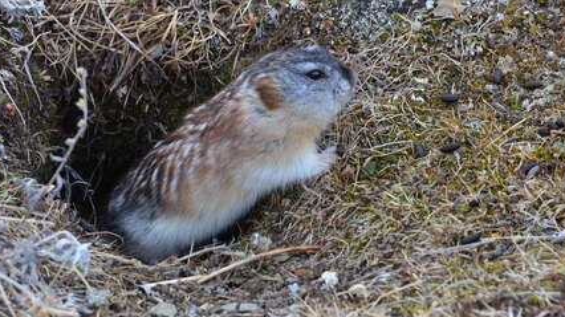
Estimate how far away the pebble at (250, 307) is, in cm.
472.7
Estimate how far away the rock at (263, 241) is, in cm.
568.2
